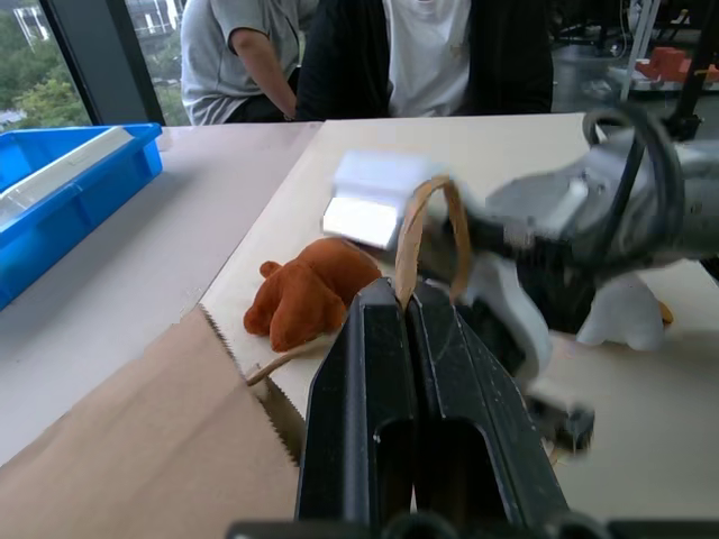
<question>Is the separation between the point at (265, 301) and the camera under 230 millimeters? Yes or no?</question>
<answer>No.</answer>
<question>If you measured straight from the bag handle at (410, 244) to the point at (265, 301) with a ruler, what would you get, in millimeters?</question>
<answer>~231 millimeters.</answer>
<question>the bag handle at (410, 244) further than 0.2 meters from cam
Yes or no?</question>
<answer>No.</answer>
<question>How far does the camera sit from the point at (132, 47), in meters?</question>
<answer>~1.024 meters.</answer>
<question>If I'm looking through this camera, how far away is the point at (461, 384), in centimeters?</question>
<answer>~6.3 centimeters.</answer>
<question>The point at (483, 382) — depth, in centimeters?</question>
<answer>~6.5 centimeters.</answer>
